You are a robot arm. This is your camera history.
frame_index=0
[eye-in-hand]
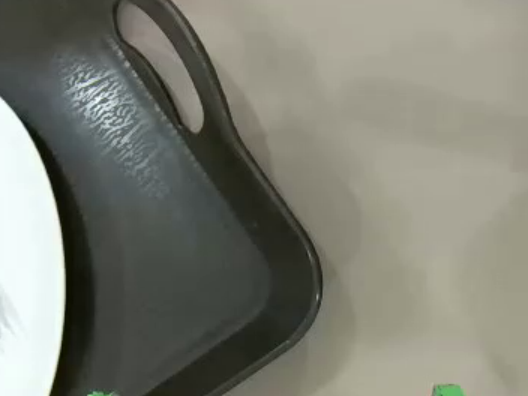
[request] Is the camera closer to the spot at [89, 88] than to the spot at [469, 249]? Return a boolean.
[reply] false
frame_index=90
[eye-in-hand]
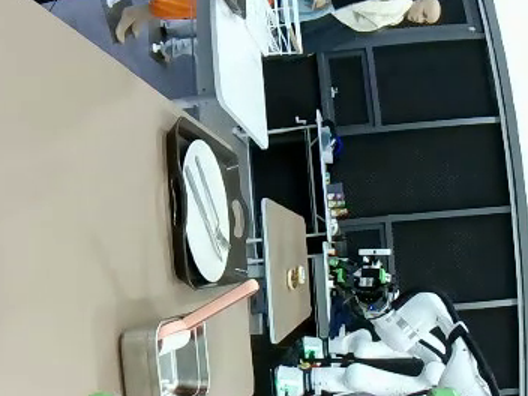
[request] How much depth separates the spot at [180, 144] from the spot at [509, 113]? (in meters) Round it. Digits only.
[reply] 3.68
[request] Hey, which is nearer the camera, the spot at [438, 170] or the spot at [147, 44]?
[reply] spot at [147, 44]
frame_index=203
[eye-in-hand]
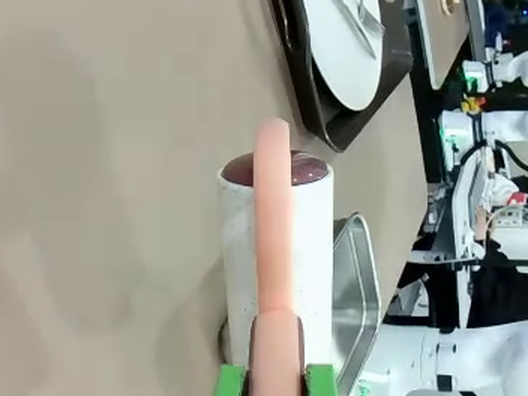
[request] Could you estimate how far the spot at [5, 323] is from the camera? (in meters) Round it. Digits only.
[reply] 0.21
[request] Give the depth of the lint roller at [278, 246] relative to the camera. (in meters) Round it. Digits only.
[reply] 0.17
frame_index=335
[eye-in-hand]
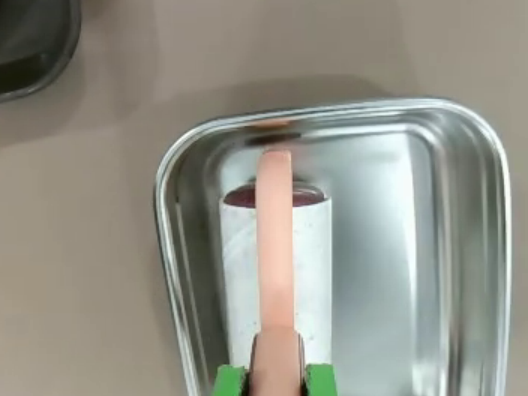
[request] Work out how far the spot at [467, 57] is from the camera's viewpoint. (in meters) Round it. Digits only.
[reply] 0.23
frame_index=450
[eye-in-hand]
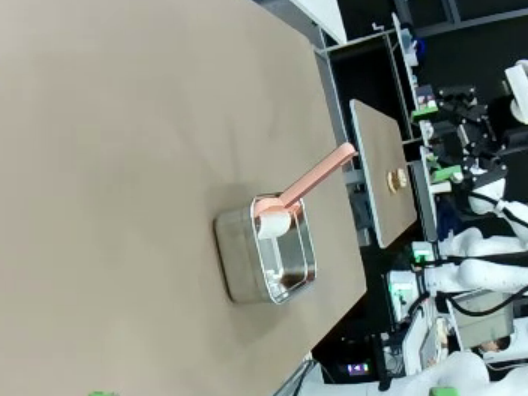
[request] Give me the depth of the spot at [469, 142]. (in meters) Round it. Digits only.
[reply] 0.72
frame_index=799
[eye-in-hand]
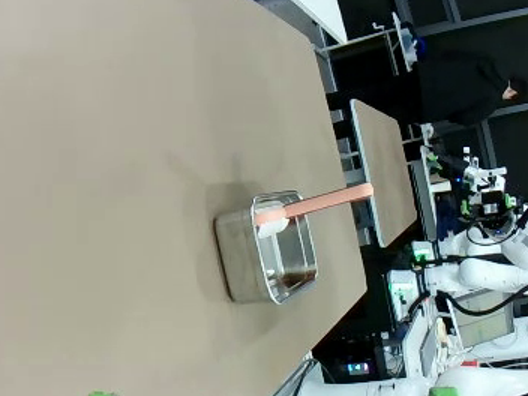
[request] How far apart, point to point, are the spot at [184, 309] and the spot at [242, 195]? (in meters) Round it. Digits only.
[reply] 0.22
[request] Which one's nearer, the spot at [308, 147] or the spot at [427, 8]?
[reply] spot at [308, 147]
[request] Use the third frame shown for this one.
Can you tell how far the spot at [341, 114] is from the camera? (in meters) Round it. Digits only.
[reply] 0.56
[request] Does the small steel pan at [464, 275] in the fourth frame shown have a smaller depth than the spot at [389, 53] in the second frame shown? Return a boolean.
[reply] true
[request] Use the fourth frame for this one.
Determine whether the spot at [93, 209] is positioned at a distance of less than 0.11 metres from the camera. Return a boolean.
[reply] false
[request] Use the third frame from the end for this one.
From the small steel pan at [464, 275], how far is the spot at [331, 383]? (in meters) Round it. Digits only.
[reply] 0.12
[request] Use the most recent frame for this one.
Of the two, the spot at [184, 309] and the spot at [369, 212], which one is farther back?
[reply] spot at [369, 212]
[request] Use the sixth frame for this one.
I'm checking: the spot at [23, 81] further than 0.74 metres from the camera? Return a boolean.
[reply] false
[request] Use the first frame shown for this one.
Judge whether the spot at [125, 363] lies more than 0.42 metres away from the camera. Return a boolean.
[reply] false
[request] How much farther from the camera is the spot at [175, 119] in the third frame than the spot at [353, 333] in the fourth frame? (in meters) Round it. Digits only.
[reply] 0.08
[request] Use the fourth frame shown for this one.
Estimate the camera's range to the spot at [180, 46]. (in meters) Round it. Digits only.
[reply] 0.24
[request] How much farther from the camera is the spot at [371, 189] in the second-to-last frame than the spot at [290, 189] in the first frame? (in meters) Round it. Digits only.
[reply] 1.79
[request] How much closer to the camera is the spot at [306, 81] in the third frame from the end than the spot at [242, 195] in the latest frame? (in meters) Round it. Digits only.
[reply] 0.48
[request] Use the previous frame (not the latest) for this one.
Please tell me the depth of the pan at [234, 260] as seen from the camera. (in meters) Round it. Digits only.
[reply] 0.60
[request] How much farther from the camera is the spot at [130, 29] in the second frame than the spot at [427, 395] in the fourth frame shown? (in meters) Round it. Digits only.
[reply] 2.34
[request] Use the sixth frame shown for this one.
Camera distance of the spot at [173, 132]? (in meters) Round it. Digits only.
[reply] 0.58
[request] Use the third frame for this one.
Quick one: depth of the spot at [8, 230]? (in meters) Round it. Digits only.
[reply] 0.22
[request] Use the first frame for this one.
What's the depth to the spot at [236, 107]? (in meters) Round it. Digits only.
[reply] 0.26
